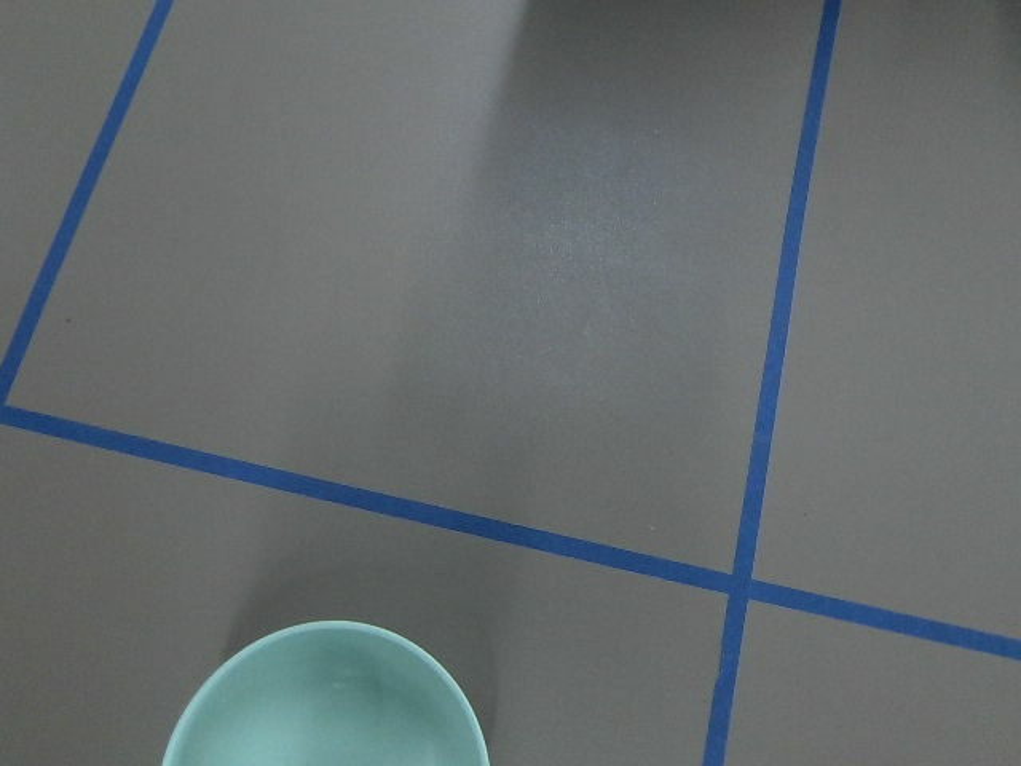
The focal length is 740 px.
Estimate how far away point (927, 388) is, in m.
0.405
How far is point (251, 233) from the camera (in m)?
0.412
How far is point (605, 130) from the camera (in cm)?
43.5
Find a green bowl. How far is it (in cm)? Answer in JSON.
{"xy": [321, 693], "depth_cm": 35.3}
